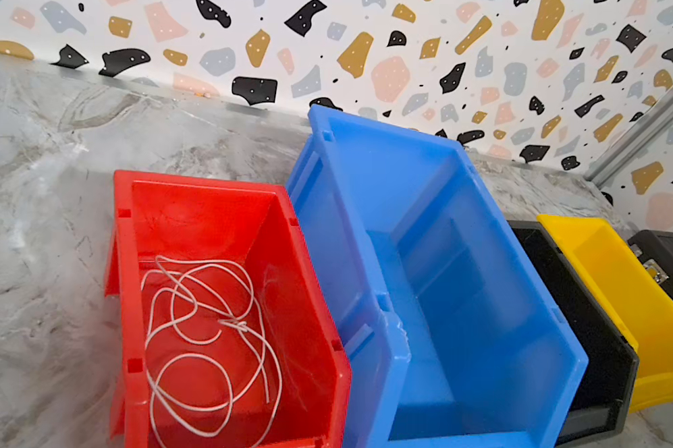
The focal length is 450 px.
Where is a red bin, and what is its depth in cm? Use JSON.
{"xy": [180, 218], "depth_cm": 31.5}
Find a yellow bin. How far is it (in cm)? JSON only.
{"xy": [653, 322], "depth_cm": 45.6}
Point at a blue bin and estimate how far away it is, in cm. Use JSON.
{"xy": [468, 361], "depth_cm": 36.0}
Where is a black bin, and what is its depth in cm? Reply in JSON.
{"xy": [599, 409], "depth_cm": 36.4}
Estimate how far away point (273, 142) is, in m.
0.495
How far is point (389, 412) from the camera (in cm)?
23.7
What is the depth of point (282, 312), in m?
0.308
